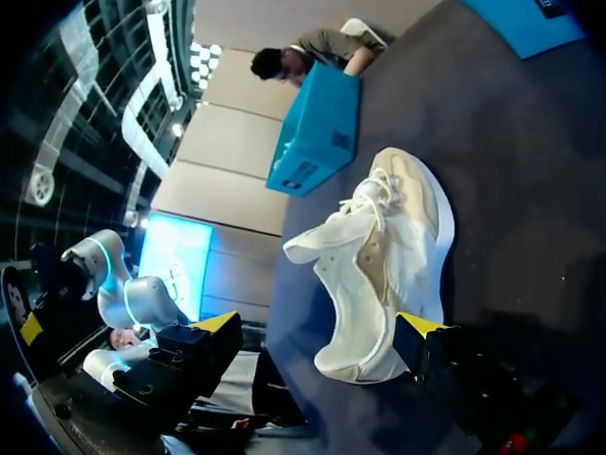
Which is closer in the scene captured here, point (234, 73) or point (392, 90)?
point (392, 90)

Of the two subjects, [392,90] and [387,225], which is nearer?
[387,225]

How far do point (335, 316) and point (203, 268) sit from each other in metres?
1.630

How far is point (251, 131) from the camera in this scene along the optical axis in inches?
90.87

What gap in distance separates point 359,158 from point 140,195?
6.364m

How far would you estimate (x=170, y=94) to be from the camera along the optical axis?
4.281 meters

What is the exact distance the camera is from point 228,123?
7.307 feet

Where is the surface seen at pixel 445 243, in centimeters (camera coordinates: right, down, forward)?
(14.7, 1.5, 18.6)

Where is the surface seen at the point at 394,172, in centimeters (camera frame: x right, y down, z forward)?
(10.3, -6.4, 22.5)

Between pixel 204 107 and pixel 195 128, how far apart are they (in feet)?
1.059

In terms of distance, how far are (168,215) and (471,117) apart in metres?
2.085

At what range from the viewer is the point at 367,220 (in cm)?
18.7

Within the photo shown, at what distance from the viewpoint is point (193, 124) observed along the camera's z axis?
6.889ft

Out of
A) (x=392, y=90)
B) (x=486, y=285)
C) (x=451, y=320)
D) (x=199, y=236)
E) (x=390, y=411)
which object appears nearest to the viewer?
(x=486, y=285)

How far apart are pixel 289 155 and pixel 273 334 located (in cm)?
70.2

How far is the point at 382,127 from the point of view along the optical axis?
0.371m

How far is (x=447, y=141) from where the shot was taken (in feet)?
0.707

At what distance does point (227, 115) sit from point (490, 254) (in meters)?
2.732

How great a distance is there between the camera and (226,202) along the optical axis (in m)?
2.032

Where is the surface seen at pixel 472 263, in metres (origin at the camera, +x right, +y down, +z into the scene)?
(0.168, 0.034, 0.162)

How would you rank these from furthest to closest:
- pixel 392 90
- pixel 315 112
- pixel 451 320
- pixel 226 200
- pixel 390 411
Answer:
1. pixel 226 200
2. pixel 315 112
3. pixel 392 90
4. pixel 390 411
5. pixel 451 320

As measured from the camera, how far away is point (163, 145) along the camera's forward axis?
473.1 centimetres
